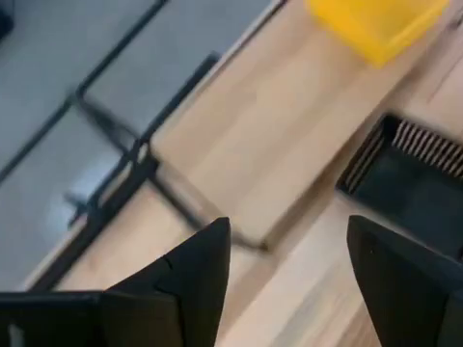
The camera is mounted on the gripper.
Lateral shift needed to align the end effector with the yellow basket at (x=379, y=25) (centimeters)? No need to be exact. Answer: Right: 14 cm
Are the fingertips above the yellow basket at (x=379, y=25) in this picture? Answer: No
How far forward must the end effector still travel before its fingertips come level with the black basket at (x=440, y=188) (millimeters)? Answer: 236 mm
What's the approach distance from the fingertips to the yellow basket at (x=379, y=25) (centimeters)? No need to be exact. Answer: 34 cm
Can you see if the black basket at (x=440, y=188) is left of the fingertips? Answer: No
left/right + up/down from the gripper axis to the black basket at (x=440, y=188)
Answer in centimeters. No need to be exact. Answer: Right: 20 cm; down: 8 cm
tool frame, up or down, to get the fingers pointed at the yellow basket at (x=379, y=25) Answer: Up
